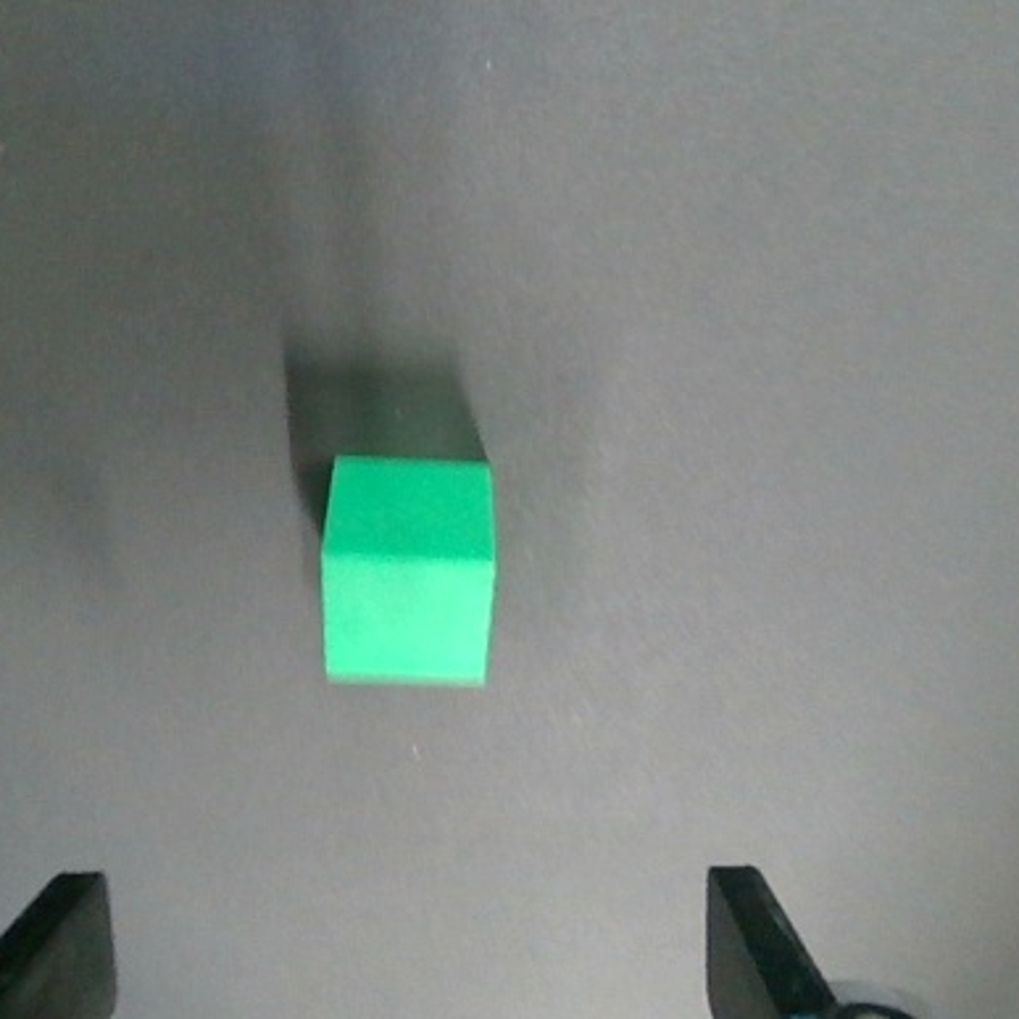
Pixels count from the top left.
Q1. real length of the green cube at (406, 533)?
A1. 4.8 centimeters

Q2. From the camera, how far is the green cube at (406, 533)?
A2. 20.7 centimeters

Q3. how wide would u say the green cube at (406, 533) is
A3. 3.4 centimeters

